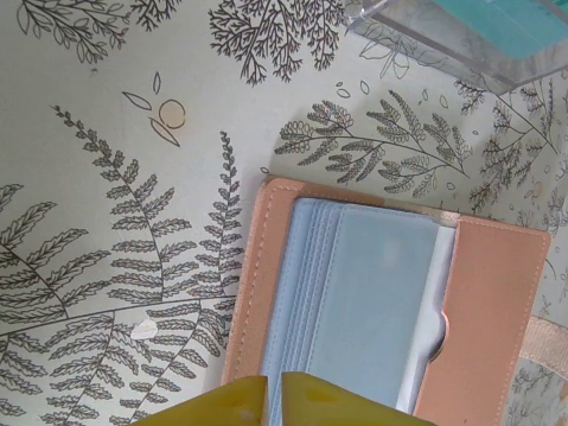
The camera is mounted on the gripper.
- nearer of the spot at pixel (x=208, y=275) and the spot at pixel (x=483, y=112): the spot at pixel (x=208, y=275)
- deeper object, the spot at pixel (x=25, y=398) vs the open tan bifold card holder near (x=495, y=322): the open tan bifold card holder near (x=495, y=322)
- the spot at pixel (x=211, y=128) z-depth: 13 cm
- closest between the spot at pixel (x=66, y=7) and the spot at pixel (x=426, y=81): the spot at pixel (x=66, y=7)
- the spot at pixel (x=85, y=301) z-depth: 11 cm
- Euclidean distance the spot at pixel (x=25, y=398) to the spot at pixel (x=483, y=112): 20 cm
